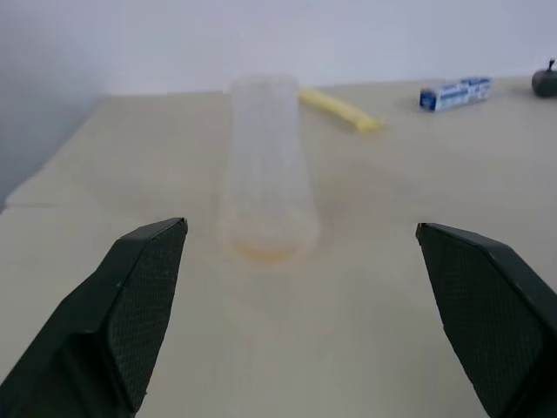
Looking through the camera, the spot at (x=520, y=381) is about 6 centimeters away.
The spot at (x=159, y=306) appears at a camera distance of 8 centimeters.
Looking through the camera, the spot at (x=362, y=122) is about 51 centimeters away.
